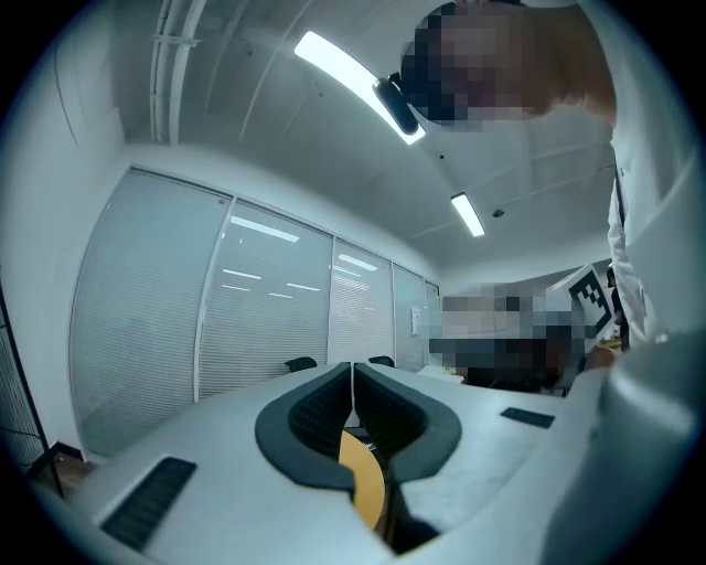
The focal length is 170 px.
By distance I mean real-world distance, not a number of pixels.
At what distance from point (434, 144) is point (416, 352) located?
324.7 centimetres

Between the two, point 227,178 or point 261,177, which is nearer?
point 227,178

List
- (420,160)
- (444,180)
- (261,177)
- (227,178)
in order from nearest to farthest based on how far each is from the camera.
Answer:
(227,178) → (261,177) → (420,160) → (444,180)

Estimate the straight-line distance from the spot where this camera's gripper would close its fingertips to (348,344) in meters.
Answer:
1.715

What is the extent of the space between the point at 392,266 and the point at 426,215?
145.7 centimetres

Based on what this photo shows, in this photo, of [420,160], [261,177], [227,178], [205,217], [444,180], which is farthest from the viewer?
[444,180]

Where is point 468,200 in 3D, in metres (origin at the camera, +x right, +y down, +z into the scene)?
(1.496, -1.079, 1.767)

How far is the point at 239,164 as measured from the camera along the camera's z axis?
1.247 metres

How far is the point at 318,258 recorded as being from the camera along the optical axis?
1687 mm

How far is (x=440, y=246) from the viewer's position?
4017 mm

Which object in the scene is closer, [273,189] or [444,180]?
[273,189]

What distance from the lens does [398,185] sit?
2.455m

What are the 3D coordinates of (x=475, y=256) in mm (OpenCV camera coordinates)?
(2961, -650, 3436)

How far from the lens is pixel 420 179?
2.284 m

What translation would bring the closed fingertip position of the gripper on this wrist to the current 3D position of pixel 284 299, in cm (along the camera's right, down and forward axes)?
(-59.6, 8.5, 126.4)

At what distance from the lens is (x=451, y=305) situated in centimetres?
369.6

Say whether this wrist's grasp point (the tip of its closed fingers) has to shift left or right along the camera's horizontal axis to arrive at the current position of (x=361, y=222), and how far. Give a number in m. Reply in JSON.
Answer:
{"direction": "right", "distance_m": 0.119}

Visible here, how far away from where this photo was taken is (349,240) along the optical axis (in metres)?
2.022

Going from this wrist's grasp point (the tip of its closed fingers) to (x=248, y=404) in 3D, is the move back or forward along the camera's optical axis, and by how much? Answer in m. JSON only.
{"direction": "back", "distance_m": 0.052}

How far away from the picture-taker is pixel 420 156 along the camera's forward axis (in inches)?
75.68

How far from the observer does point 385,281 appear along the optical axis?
7.788 feet

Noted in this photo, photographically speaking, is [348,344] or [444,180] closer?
[348,344]

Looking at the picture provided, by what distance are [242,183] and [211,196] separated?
1.053 feet

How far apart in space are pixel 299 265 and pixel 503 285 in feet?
13.345

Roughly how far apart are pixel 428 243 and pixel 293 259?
3.406m

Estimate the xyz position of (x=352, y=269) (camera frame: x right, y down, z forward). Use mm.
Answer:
(1, -166, 1983)

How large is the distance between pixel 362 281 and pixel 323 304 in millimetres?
630
